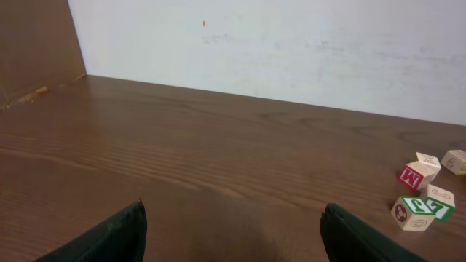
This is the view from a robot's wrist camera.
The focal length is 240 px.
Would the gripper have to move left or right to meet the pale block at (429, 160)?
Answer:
right
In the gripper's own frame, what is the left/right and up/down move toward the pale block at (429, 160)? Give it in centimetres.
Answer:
right by 30.9 centimetres / down by 13.2 centimetres
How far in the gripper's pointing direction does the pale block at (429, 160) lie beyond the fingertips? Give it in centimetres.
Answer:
24.2 centimetres
